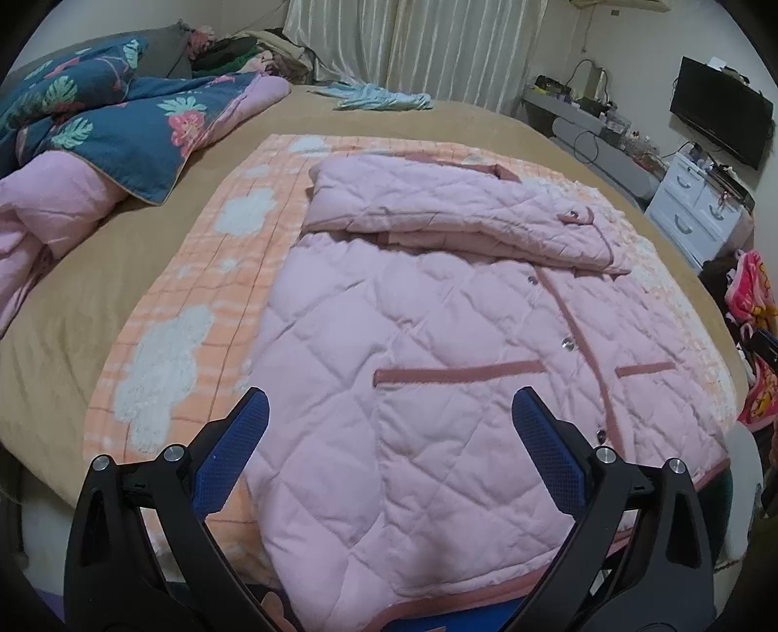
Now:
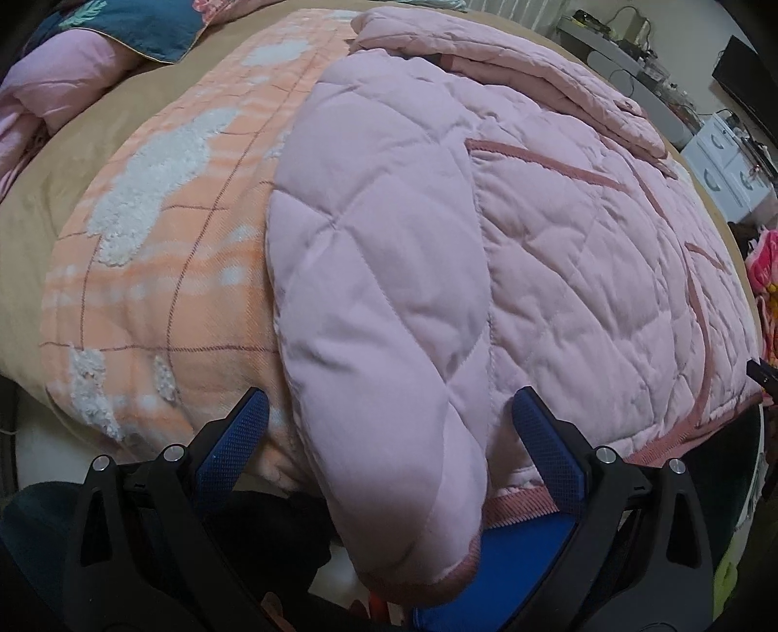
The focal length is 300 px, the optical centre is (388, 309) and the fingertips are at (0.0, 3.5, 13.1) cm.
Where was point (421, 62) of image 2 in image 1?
[359, 248]
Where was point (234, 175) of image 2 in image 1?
[217, 394]
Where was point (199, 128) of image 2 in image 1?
[184, 331]
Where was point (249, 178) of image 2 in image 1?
[228, 398]
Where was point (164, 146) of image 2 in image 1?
[160, 343]
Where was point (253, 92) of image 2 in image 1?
[222, 288]
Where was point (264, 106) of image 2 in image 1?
[232, 310]
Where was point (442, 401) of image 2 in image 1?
[344, 559]
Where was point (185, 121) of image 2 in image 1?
[172, 313]
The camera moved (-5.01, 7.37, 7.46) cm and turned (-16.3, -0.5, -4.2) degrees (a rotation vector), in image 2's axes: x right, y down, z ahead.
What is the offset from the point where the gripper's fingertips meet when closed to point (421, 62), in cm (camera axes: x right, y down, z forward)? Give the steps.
Same point in image 1: (359, 248)
Lens distortion: too large to triangulate
Estimated depth ≈ 19.8 cm
Right of the camera ≈ 2.9 cm
Down from the camera ≈ -21.9 cm
Offset = (right, down, depth) - fingertips = (2.9, -21.9, 19.8) - (0.0, 3.5, 13.1) = (2.9, -25.4, 6.7) cm
If I closed now, would that point be between the fingertips? no
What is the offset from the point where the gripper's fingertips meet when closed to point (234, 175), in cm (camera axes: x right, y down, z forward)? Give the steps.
Same point in image 1: (217, 394)
Lens distortion: too large to triangulate
Estimated depth ≈ 14.1 cm
Right of the camera ≈ -8.7 cm
Down from the camera ≈ -7.6 cm
Offset = (right, down, depth) - fingertips = (-8.7, -7.6, 14.1) - (0.0, 3.5, 13.1) = (-8.7, -11.1, 1.0) cm
If I closed now, would that point be between the fingertips? no
